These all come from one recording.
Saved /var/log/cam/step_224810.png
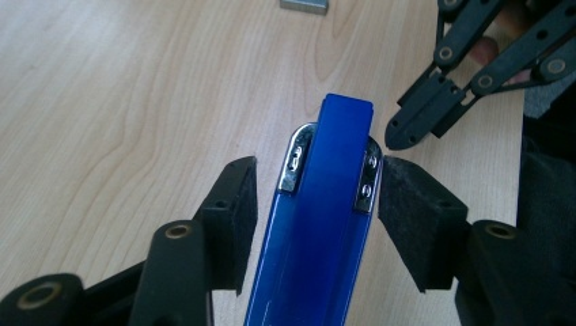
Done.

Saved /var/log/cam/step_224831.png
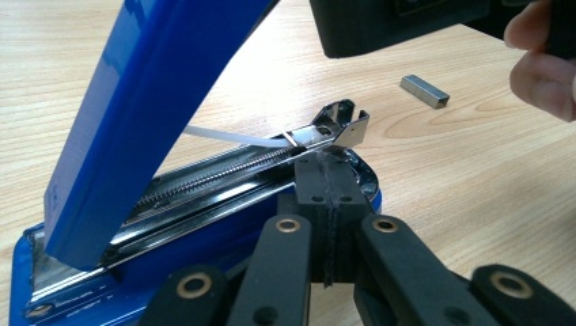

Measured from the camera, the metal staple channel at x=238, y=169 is 3.7 inches away.
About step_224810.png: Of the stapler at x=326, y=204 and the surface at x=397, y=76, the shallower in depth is the stapler at x=326, y=204.
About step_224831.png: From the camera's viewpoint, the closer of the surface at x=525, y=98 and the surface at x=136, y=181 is the surface at x=136, y=181.
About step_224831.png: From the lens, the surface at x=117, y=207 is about 2.5 inches away.
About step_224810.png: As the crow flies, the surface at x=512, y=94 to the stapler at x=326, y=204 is 6.4 inches.
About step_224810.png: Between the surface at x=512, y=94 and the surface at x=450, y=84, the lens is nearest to the surface at x=450, y=84.
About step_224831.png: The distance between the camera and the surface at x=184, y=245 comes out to 3.3 inches.
